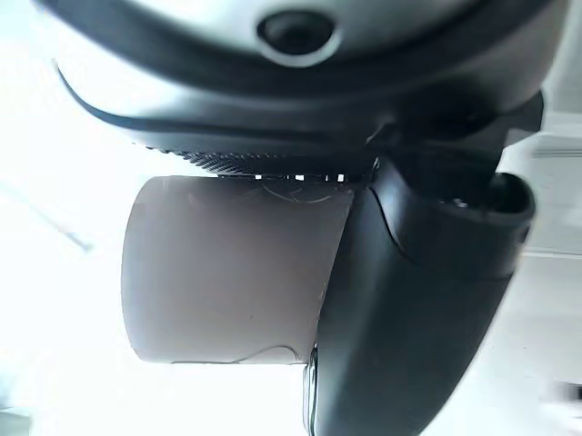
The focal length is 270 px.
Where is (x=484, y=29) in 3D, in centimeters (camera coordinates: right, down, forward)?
(2.6, -2.8, 3.9)

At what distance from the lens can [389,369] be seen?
0.069 metres

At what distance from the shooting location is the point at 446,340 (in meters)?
0.064

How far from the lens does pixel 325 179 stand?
8.9 centimetres

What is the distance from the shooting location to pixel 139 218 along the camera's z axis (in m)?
0.088

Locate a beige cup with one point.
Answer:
(232, 267)

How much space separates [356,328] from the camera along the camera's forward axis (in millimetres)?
68

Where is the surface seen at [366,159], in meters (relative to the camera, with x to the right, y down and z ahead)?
(0.015, -0.016, 0.066)

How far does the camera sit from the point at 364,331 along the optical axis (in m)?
0.066

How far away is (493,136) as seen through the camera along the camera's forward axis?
5.3 centimetres

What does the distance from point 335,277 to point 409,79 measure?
0.169ft

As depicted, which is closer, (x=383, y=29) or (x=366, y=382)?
(x=383, y=29)

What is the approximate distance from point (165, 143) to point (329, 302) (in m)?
0.059

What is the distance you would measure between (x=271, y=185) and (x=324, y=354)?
0.055 m

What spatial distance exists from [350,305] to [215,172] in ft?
0.198

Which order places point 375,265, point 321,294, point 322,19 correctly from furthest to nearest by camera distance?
point 321,294
point 375,265
point 322,19

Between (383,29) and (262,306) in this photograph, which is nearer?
(383,29)

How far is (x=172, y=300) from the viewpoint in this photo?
0.088 meters
